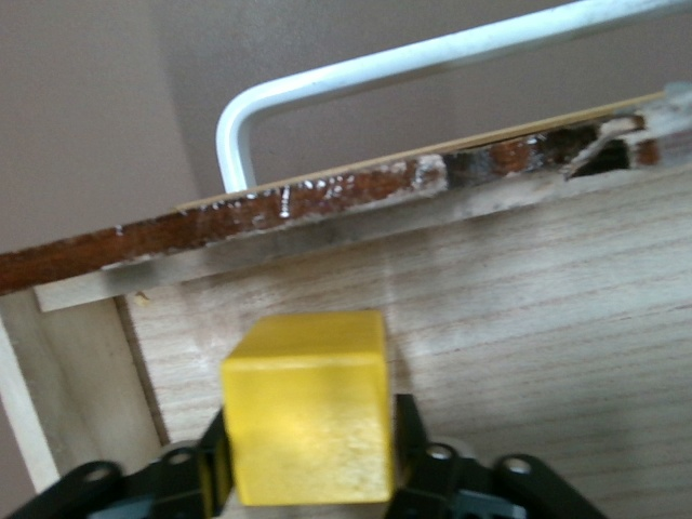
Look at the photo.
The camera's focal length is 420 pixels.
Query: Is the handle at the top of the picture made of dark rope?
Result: No, it's a smooth, silvery-white bar.
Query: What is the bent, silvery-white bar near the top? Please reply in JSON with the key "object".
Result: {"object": "drawer handle"}
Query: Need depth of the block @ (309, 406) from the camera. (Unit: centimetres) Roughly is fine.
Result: approximately 12 cm
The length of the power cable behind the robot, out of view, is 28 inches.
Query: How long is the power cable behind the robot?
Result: The power cable is 28 inches long.
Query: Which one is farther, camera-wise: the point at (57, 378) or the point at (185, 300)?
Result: the point at (185, 300)
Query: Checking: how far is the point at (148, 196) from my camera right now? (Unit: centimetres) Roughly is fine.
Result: approximately 27 cm
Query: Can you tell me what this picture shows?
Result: A black gripper holds a yellow block over an open, pale wooden drawer with a worn brown front edge and a silvery handle.
